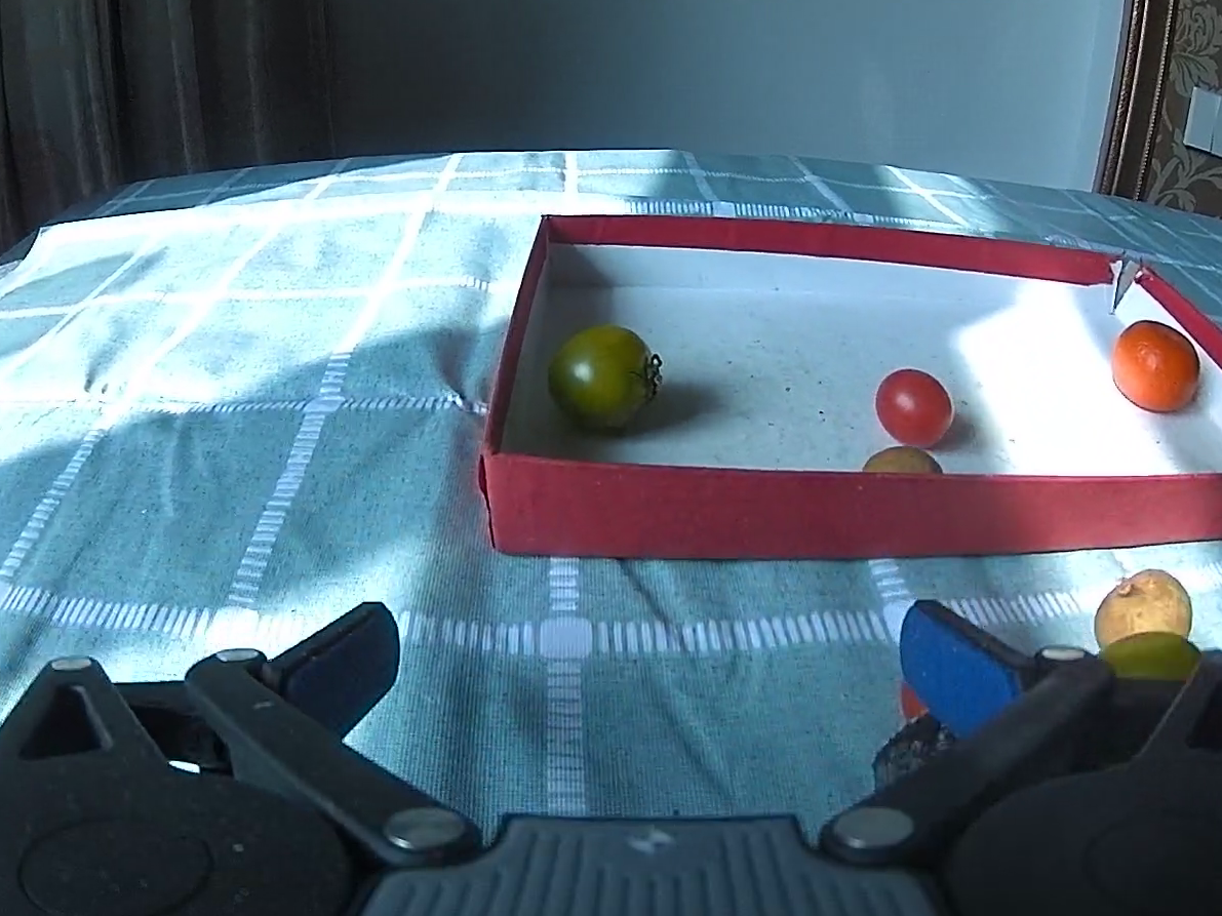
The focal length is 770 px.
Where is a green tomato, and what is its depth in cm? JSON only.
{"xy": [605, 377], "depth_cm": 23.9}
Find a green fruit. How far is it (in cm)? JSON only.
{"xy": [1152, 652], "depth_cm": 14.1}
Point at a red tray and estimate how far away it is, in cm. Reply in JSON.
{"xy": [877, 513], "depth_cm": 19.8}
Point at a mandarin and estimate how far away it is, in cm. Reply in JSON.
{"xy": [1155, 363], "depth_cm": 27.7}
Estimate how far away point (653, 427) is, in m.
0.26
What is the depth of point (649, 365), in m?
0.25
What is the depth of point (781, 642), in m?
0.19
